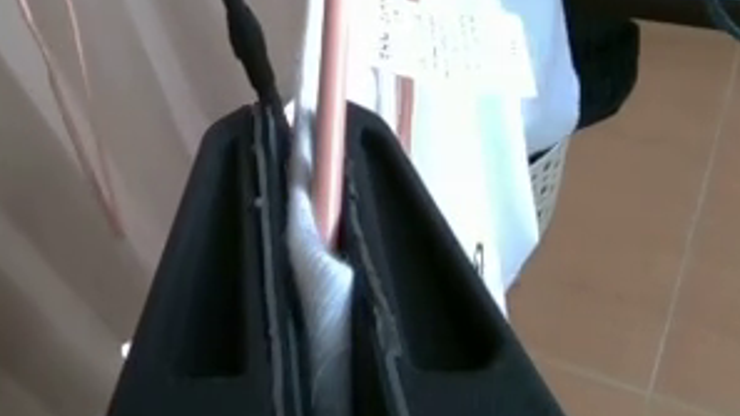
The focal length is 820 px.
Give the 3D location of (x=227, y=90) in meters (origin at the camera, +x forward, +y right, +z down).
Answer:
(1.522, -0.273, -0.225)

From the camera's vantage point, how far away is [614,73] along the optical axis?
1309 millimetres

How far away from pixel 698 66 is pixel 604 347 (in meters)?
0.671

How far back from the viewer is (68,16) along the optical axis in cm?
108.9

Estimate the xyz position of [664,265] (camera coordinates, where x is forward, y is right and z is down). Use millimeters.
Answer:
(1504, 500, 96)

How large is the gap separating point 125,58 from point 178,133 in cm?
21.5

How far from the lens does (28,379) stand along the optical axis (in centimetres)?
122.8

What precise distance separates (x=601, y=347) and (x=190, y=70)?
84.0cm

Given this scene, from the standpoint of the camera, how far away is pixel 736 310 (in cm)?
143.3

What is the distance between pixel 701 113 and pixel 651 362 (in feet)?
1.809

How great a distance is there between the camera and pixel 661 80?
174.8 cm

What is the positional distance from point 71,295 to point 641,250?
99.5cm

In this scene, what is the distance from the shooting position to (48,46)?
3.507 feet

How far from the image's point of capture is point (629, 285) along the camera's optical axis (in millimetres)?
1492

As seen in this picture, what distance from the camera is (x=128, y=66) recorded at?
4.068 feet

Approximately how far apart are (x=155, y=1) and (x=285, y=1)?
450mm

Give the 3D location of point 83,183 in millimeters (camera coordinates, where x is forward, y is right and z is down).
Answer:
(1222, -450, -39)

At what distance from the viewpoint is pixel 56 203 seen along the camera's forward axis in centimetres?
117.5

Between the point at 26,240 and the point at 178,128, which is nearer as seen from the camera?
the point at 26,240
